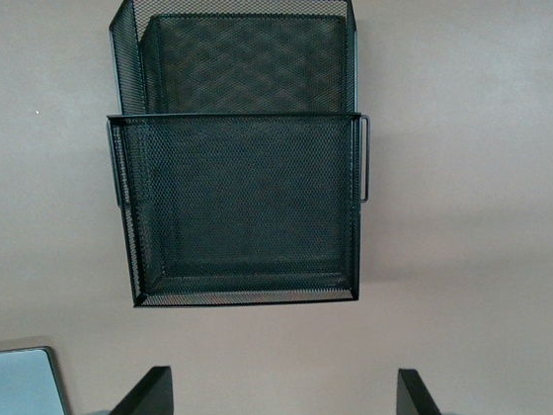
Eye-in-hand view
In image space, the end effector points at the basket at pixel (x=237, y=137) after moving up.
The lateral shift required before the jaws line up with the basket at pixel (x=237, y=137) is 3.0 inches to the left.
